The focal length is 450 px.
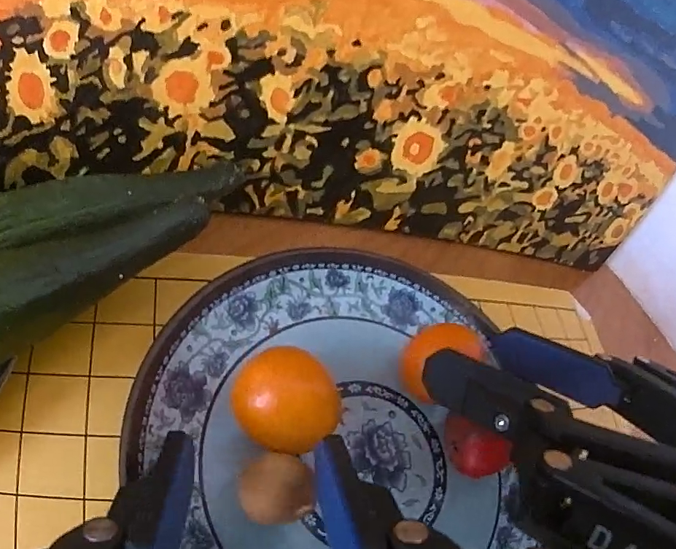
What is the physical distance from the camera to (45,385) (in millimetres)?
128

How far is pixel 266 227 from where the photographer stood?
0.715 feet

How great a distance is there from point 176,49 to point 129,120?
0.122ft

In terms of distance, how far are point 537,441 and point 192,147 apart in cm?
16.9

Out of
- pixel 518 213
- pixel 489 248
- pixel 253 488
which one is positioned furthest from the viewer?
pixel 489 248

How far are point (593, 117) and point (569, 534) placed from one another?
220 millimetres

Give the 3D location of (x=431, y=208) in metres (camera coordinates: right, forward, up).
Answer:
(0.052, 0.242, 0.037)

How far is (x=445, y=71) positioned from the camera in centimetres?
18.0

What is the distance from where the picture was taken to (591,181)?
25.0cm

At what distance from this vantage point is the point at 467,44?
0.563 feet

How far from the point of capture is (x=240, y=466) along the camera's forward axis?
0.133 meters

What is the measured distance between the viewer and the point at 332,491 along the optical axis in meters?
0.092

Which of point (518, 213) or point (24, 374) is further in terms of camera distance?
point (518, 213)

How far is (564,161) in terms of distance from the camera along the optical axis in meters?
0.234

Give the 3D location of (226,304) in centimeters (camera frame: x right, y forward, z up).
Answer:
(-4.1, 15.9, -1.1)

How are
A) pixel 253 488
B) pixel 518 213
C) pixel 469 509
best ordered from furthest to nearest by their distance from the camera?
pixel 518 213 > pixel 469 509 > pixel 253 488

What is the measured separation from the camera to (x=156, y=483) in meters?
0.084

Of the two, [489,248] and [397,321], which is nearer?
[397,321]

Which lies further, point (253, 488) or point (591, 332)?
point (591, 332)

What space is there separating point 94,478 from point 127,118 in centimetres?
14.0

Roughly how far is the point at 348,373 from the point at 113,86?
14.8 centimetres

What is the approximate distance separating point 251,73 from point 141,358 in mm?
119

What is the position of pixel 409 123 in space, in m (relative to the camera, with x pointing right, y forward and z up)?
(0.035, 0.198, 0.070)
